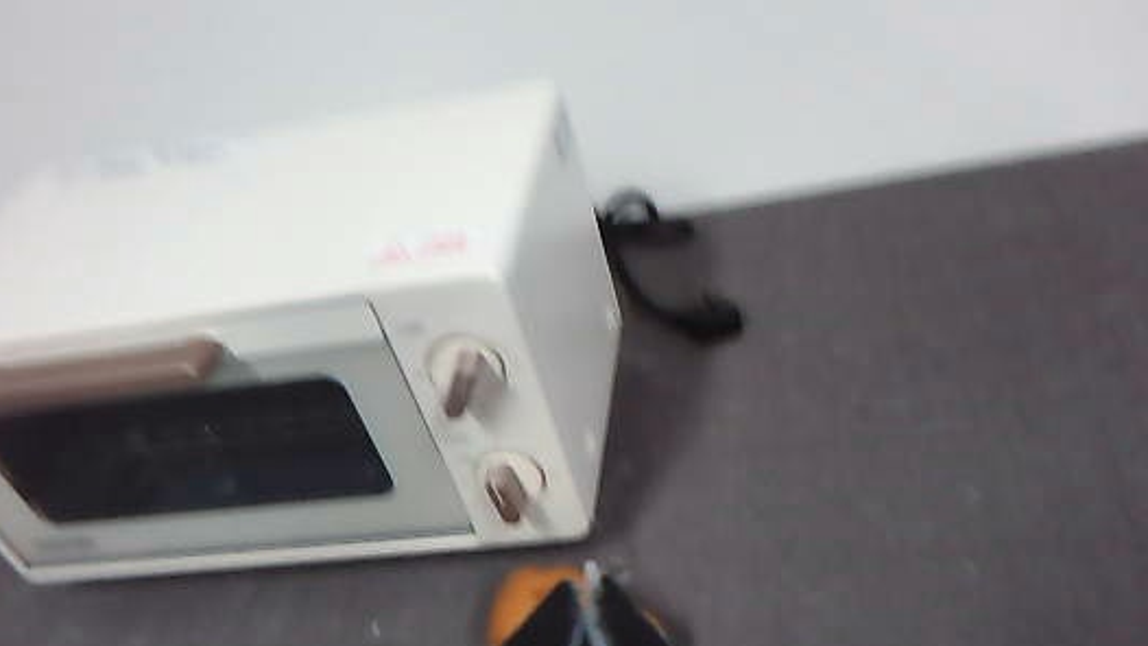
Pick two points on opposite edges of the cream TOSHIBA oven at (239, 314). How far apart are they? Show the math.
True size ≈ 25.1 cm
Edges: (211, 145), (282, 561)
Apparent size = √((282 − 211)² + (561 − 145)²) = 422 px
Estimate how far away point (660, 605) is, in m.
0.523
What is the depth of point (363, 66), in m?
0.769
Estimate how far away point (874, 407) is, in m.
0.599
